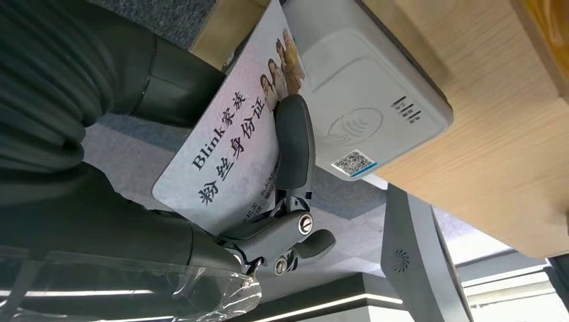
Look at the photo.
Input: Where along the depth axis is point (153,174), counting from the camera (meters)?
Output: 1.58 meters
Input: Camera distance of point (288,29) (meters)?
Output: 0.13 meters
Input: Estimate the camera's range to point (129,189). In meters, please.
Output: 1.69 meters
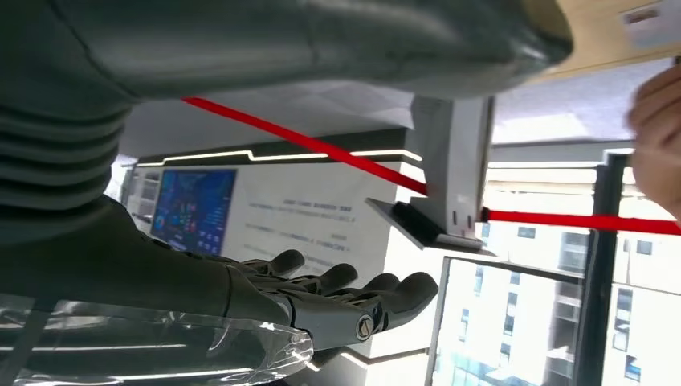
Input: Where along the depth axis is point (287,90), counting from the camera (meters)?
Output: 2.91 meters
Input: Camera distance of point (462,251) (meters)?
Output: 1.20 meters
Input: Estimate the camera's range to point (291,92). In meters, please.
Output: 2.95 meters
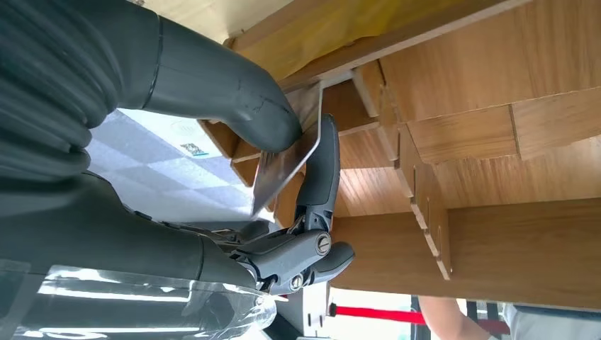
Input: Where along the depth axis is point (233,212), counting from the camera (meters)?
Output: 3.38 meters
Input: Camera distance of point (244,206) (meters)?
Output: 3.14 meters
